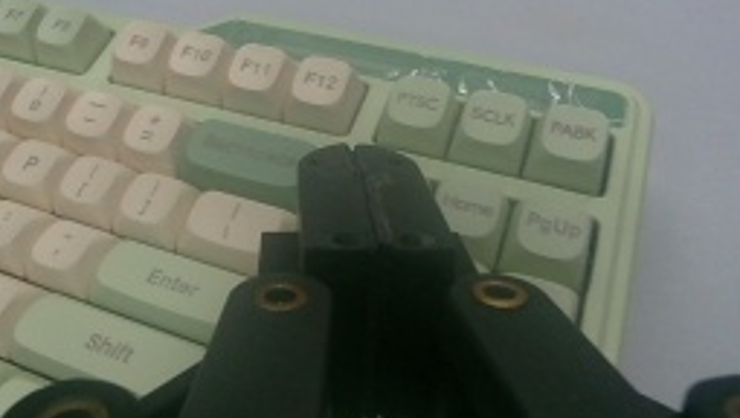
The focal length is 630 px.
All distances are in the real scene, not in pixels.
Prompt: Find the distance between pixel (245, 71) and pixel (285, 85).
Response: 0.012 meters

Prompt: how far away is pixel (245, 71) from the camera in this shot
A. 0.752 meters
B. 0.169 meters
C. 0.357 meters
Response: B

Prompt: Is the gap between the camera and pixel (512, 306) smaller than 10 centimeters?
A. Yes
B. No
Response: A

